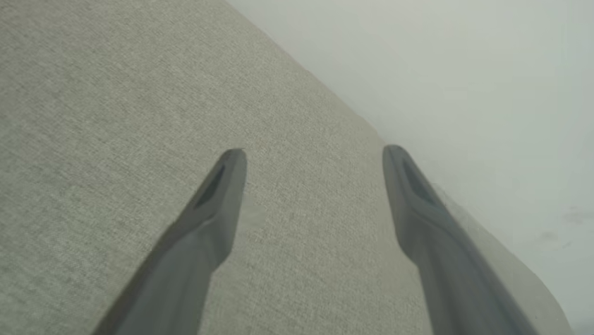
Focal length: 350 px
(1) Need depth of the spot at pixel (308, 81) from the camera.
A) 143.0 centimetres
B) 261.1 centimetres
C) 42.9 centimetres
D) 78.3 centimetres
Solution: C
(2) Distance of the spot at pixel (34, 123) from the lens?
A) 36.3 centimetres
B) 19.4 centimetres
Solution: B
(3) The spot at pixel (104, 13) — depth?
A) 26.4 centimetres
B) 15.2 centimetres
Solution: A
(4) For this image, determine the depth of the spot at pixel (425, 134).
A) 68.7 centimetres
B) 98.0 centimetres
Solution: A
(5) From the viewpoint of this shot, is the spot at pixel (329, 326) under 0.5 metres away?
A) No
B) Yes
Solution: B
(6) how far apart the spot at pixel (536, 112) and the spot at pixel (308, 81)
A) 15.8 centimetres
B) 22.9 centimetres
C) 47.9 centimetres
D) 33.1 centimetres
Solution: C
